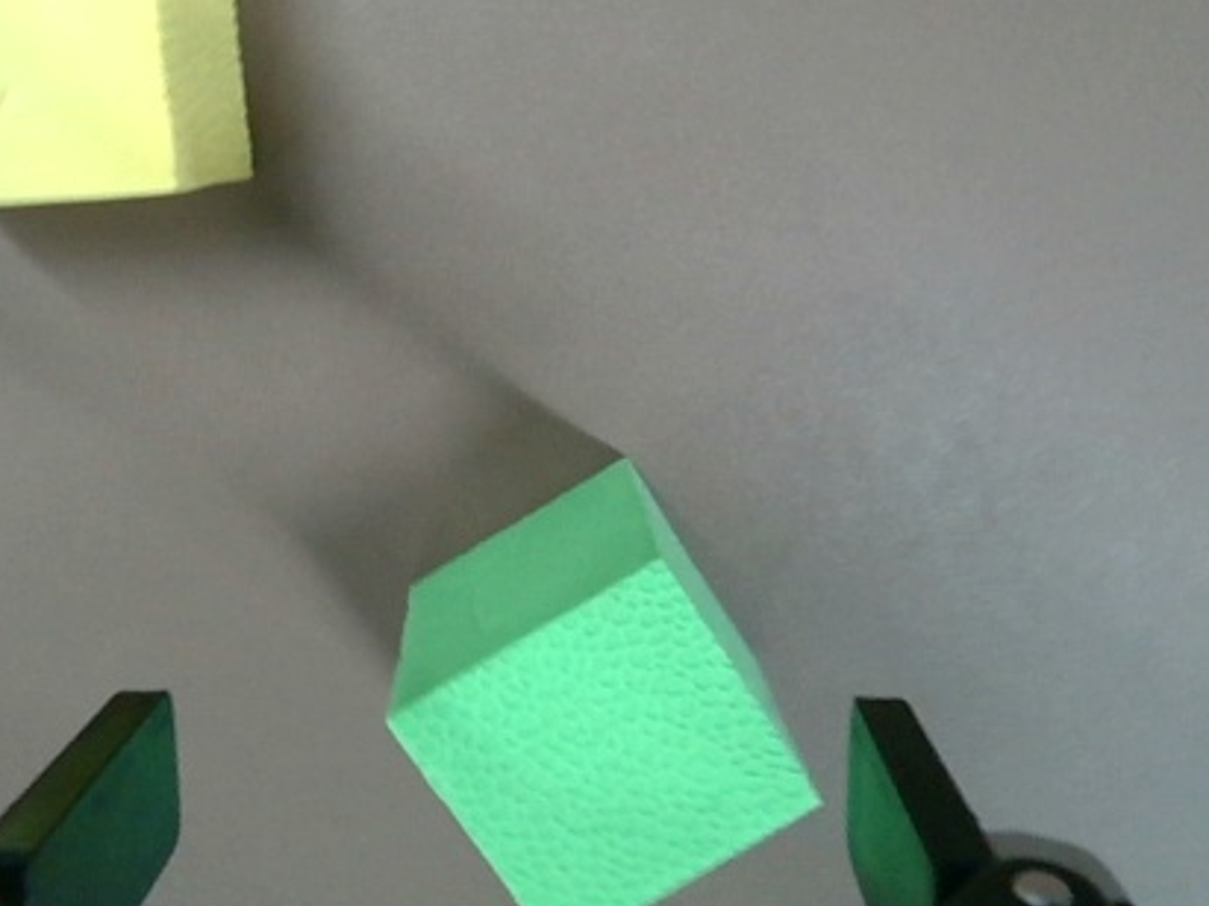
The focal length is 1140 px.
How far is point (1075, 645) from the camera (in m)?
0.283
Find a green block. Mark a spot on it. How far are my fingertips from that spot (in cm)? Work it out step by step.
Where the fingertips would meet: pixel (511, 761), depth ≈ 16.4 cm
Green block: pixel (583, 707), depth ≈ 21.0 cm
Forward = object depth − fingertip depth = 21.0 − 16.4 = 4.6 cm
Right of the fingertips ≈ 1.0 cm
Down from the fingertips ≈ 0.7 cm
Straight-line distance = √(forward² + right² + down²) = √(4.6² + 1.0² + 0.7²) = 4.8 cm
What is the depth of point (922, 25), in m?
0.253
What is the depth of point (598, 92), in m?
0.251
